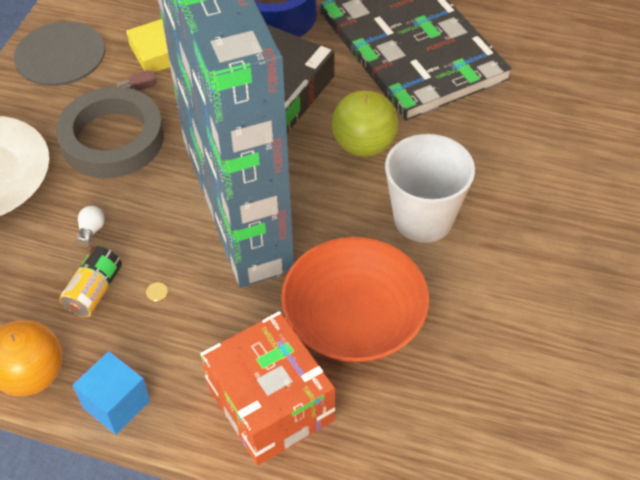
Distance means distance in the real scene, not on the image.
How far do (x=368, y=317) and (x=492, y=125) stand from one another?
0.286 metres

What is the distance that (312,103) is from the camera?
1075 mm

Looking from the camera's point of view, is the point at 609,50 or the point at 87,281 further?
the point at 609,50

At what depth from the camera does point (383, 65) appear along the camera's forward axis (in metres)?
1.087

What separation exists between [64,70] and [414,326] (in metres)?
0.521

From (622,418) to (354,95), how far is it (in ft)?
1.351

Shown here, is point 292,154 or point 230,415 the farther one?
point 292,154

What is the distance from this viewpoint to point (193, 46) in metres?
0.741

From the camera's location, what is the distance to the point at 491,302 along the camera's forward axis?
916 mm

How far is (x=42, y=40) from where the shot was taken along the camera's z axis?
3.723ft

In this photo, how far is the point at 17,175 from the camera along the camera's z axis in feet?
3.317

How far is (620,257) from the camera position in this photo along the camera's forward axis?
3.102 feet

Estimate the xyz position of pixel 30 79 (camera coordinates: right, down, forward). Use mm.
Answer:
(-330, -183, 1097)

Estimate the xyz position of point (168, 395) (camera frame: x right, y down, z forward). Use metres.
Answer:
(-0.135, 0.139, 0.861)

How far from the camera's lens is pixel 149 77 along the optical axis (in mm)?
1083

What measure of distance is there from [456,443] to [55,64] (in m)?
0.632

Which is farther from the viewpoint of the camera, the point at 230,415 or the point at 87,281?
the point at 87,281
